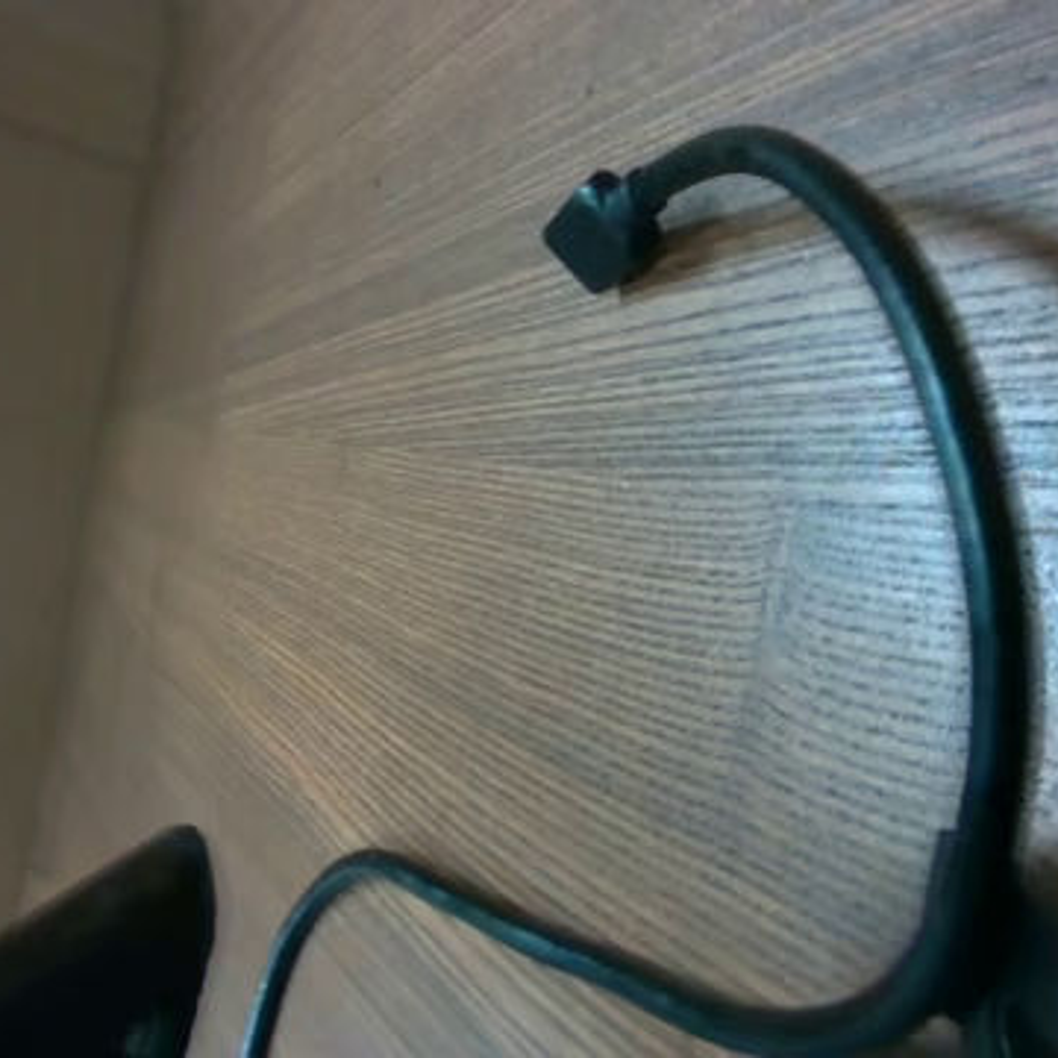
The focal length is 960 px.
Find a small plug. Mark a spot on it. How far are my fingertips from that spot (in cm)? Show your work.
Where the fingertips would meet: at (584, 877), depth ≈ 9.5 cm
Small plug: at (601, 233), depth ≈ 16.0 cm
Ahead = object depth − fingertip depth = 16.0 − 9.5 = 6.5 cm
Right of the fingertips ≈ 0.3 cm
Down from the fingertips ≈ -8.4 cm
Distance = √(ahead² + right² + down²) = √(6.5² + 0.3² + (-8.4)²) = 10.6 cm
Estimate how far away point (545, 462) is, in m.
0.183
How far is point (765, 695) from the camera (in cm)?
12.9
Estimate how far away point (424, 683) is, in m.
0.209
